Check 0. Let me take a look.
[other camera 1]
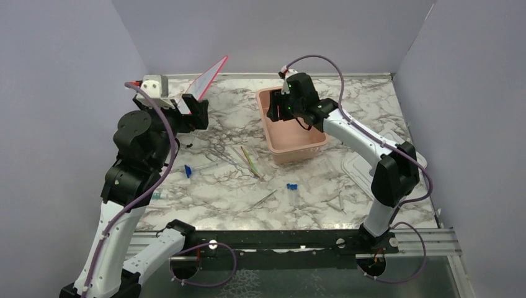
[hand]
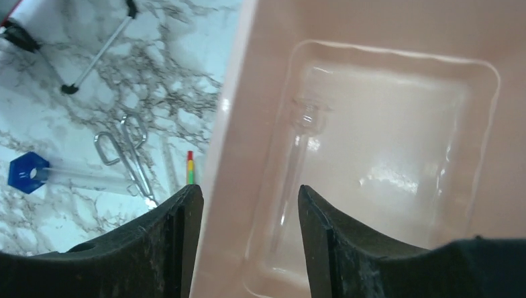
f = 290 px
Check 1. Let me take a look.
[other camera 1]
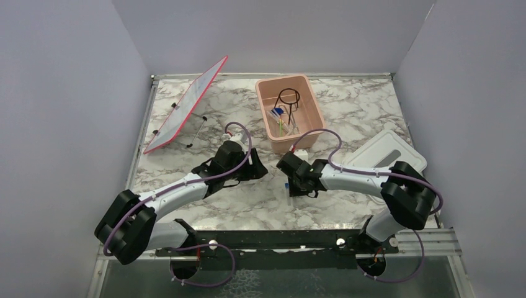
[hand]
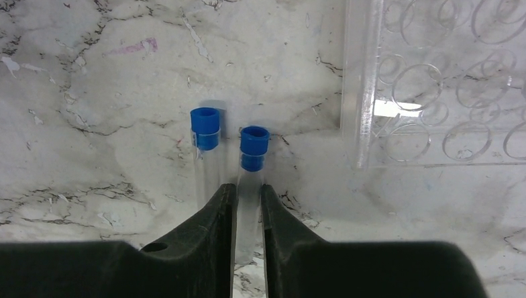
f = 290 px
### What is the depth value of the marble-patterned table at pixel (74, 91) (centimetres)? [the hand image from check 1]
13.6 centimeters or so.

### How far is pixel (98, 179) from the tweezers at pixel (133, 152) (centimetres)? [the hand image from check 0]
6.6 centimeters or so.

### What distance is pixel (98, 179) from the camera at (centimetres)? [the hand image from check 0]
38.8 centimeters, roughly.

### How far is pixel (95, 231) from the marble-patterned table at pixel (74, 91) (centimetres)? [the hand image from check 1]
I'd say 9.1 centimeters.

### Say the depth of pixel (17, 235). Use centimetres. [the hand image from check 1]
Depth: 18.8 centimeters.

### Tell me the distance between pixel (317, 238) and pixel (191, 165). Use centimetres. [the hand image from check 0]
~27.4 centimeters

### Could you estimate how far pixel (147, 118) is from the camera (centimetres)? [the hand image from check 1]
Its depth is about 13.9 centimeters.

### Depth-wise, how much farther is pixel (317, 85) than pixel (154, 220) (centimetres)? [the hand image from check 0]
22.2 centimeters.

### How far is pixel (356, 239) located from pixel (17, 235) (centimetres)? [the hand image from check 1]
About 21.7 centimeters.

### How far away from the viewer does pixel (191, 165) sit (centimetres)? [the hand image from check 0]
Pixel (191, 165) sits about 35.2 centimeters away.

